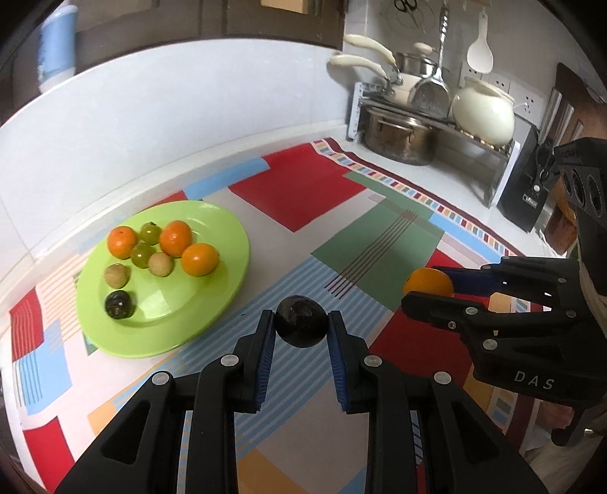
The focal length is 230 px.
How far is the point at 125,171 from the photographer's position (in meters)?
0.24

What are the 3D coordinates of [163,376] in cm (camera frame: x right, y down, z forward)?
(-4.8, 4.1, 6.3)

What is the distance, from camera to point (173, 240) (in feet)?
0.69

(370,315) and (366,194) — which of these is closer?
(370,315)

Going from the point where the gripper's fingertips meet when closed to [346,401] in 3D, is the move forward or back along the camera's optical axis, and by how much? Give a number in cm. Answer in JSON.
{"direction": "back", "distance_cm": 6.4}

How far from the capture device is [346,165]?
429mm

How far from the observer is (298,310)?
0.11 meters

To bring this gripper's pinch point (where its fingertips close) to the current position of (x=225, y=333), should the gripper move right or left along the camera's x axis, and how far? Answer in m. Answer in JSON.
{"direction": "left", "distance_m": 0.064}

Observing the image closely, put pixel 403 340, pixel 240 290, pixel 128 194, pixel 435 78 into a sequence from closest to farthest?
pixel 403 340 → pixel 240 290 → pixel 128 194 → pixel 435 78

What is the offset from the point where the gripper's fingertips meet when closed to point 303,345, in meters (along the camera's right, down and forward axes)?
(0.002, 0.009, -0.018)

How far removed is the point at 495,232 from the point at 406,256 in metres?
0.24

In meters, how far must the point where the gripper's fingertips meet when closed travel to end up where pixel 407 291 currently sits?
0.07

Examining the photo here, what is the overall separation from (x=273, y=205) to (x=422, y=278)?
229 mm

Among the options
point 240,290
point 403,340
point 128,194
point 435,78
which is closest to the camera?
point 403,340

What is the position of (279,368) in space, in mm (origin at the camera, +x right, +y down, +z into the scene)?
(-17, 85, 166)

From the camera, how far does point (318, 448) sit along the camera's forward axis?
4.83 inches

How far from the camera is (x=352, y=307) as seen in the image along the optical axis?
0.683 ft

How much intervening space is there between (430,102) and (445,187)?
19.3 centimetres

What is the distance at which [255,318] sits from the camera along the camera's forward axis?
0.20 m

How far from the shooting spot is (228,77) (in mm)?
266

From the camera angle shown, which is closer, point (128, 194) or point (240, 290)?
point (240, 290)

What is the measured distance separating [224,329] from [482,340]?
18.5cm

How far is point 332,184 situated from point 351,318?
0.784 feet

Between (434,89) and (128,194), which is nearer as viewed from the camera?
(128,194)

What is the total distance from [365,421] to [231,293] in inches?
5.89

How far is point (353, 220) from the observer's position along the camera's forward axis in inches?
11.82

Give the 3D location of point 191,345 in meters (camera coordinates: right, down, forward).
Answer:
(-0.092, 0.074, 0.172)
